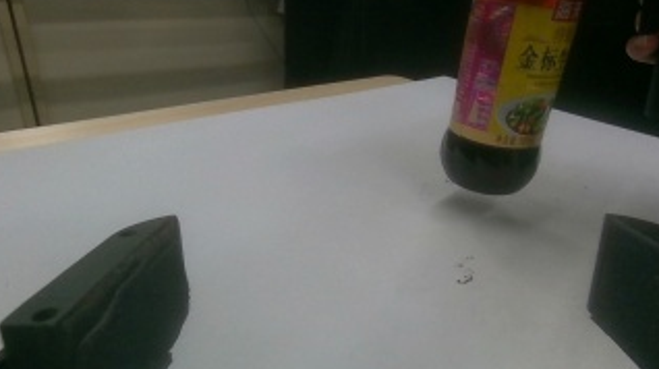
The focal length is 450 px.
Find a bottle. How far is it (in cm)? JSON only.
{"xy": [523, 17], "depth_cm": 24.9}
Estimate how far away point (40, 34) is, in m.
1.263
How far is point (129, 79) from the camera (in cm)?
150.9
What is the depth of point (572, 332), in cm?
23.1
